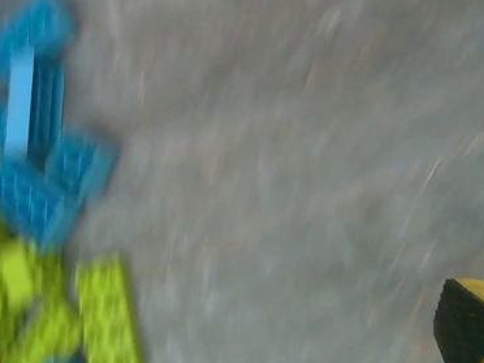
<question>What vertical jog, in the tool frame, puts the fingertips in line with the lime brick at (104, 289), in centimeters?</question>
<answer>15.1 cm down</answer>
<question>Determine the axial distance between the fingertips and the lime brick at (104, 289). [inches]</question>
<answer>6.0 in</answer>
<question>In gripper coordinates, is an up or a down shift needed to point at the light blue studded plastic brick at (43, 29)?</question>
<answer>down</answer>
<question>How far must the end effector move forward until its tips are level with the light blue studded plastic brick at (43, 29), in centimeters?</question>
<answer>26.9 cm</answer>
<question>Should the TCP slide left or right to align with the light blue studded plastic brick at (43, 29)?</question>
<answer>left</answer>
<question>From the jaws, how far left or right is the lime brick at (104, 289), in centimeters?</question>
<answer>4.6 cm to the left</answer>
